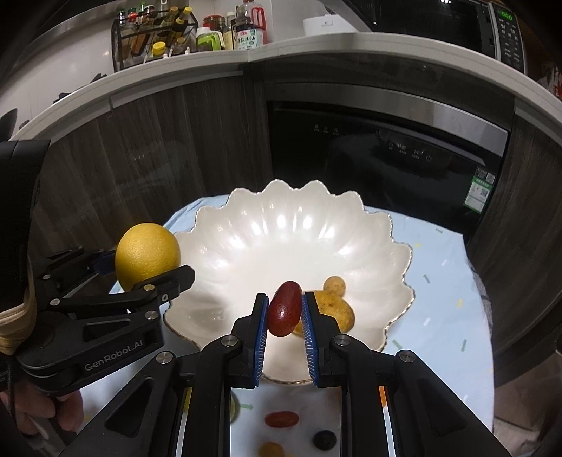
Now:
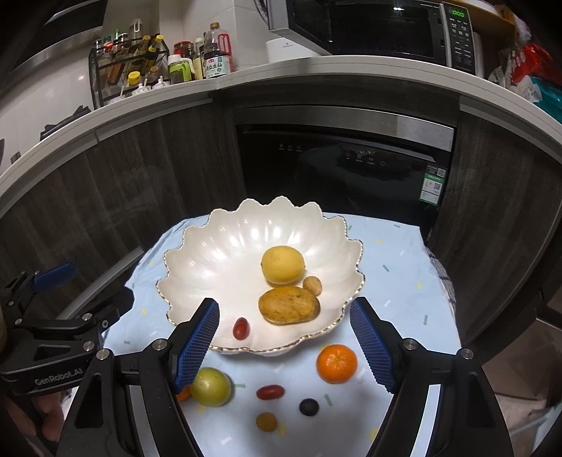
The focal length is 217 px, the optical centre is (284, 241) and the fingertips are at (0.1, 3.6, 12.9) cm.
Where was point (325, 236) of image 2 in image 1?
[364, 233]
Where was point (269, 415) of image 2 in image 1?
[275, 445]
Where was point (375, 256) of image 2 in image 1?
[416, 263]
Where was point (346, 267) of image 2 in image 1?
[388, 275]
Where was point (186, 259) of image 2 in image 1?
[196, 245]
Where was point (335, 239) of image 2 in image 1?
[376, 239]
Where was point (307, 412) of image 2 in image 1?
[323, 446]
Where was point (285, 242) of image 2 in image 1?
[315, 234]
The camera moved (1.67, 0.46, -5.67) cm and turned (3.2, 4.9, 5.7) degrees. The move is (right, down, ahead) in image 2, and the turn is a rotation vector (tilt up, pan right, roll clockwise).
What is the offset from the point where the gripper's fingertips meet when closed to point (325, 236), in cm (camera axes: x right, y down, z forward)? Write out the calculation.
Match in image 1: (364, 233)
Lens distortion: too large to triangulate
Depth ≈ 34.3 cm
Right of the camera ≈ 6.6 cm
Down from the camera ≈ -0.9 cm
Offset = (right, down, depth) - fingertips = (6.6, -0.9, 34.3) - (0.1, 3.6, 12.9) = (6.5, -4.5, 21.4) cm
Between the fingers? no
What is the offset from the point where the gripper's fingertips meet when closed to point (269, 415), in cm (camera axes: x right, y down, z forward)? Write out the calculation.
Match in image 1: (275, 445)
Lens distortion: too large to triangulate
Depth ≈ 16.8 cm
Right of the camera ≈ -1.5 cm
Down from the camera ≈ 17.6 cm
Offset = (right, down, depth) - fingertips = (-1.5, 17.6, 16.8) - (0.1, 3.6, 12.9) = (-1.6, 14.0, 3.9) cm
Between the fingers? no
